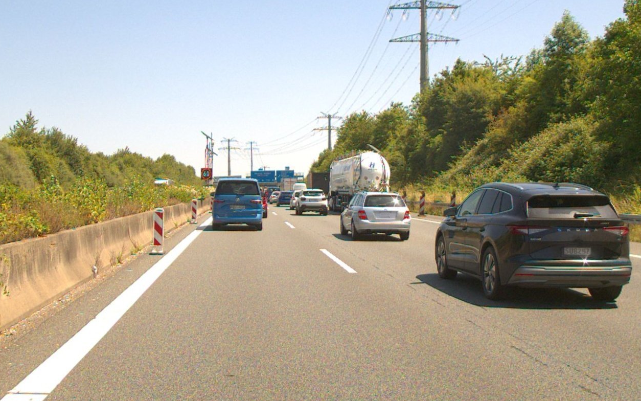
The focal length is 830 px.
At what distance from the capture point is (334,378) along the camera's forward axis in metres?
6.77

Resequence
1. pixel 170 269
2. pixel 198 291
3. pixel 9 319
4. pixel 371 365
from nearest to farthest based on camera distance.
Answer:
1. pixel 371 365
2. pixel 9 319
3. pixel 198 291
4. pixel 170 269

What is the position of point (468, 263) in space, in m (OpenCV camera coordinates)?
(2.29, 0.93, 12.94)

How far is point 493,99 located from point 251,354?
70497 mm

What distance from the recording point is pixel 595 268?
10549 mm

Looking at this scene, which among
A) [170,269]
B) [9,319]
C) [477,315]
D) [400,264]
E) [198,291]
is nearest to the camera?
[9,319]

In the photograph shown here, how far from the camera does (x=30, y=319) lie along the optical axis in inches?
369

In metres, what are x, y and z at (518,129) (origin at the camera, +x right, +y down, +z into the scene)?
(15.46, -5.32, 65.34)

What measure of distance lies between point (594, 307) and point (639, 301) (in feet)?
2.35

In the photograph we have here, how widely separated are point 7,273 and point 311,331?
351 cm

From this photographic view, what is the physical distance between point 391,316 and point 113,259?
7.63m

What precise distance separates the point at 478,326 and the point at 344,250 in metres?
11.2

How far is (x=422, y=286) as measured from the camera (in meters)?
13.1

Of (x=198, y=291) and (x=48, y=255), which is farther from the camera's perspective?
(x=198, y=291)

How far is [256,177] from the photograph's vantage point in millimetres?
30906

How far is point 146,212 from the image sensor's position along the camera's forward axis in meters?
23.2

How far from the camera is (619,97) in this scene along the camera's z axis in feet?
121

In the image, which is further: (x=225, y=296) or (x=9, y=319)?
(x=225, y=296)

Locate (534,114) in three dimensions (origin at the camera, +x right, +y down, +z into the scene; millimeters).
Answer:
(15785, -6059, 61722)

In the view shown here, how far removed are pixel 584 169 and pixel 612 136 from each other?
111 inches

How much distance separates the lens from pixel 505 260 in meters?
11.4

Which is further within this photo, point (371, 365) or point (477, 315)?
point (477, 315)

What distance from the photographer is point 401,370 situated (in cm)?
707
